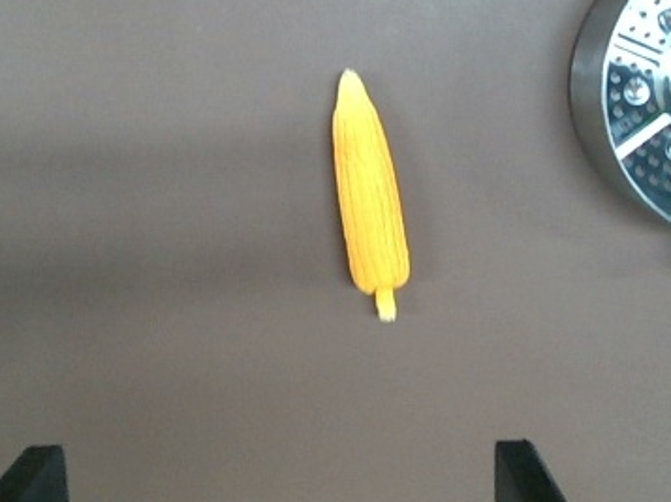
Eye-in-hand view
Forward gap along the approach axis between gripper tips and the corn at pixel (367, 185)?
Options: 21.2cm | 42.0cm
42.0cm
